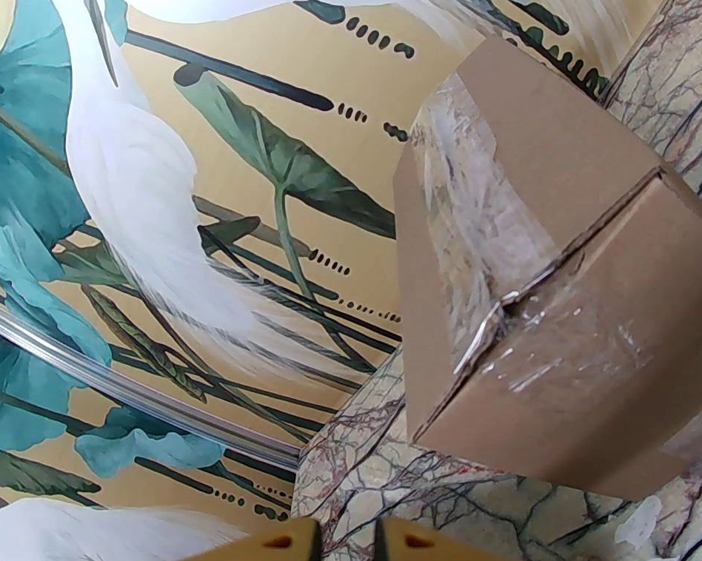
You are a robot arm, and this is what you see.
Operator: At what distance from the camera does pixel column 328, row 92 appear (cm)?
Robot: Along the camera's viewing axis, pixel column 328, row 92 is 49.1 cm out.
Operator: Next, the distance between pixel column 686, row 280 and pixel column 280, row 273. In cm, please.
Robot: Measured point to point, pixel column 686, row 280 and pixel column 280, row 273 are 54.6 cm apart.
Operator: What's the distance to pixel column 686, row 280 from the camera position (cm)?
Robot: From the viewpoint of this photo, pixel column 686, row 280 is 13.2 cm away.
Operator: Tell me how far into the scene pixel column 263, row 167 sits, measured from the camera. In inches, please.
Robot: Pixel column 263, row 167 sits 21.6 in from the camera.
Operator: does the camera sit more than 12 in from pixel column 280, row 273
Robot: Yes
